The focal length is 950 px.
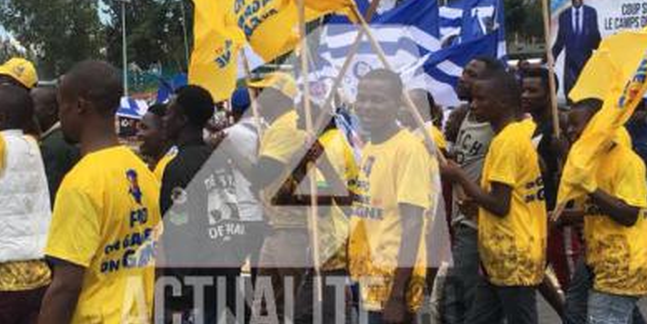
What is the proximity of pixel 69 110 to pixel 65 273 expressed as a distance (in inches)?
24.3

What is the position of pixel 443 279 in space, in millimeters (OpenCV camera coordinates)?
(744, 735, 5965)

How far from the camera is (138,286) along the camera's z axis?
3378 mm

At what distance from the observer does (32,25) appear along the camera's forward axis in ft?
205

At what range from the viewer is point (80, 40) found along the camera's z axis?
209 feet

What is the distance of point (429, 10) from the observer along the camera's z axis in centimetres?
1156

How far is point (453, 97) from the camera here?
1116cm

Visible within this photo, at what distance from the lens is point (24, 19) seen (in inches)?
2462

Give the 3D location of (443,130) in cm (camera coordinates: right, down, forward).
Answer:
(126, -33, 1009)

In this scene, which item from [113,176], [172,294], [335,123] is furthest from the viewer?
[335,123]

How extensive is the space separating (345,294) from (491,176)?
48.8 inches

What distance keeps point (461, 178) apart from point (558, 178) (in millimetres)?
1875

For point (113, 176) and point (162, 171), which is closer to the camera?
point (113, 176)

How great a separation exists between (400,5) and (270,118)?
277 inches

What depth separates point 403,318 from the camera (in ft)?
12.9

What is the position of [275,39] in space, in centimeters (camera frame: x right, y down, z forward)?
(-28, -71, 551)

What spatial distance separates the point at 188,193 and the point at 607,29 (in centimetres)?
602

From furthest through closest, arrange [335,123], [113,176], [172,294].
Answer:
1. [335,123]
2. [172,294]
3. [113,176]

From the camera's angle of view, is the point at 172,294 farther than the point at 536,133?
No

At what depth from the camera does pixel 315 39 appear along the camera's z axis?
24.0 ft

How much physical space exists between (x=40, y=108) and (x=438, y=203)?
234cm

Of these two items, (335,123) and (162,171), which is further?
(335,123)

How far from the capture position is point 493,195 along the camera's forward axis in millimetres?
4520
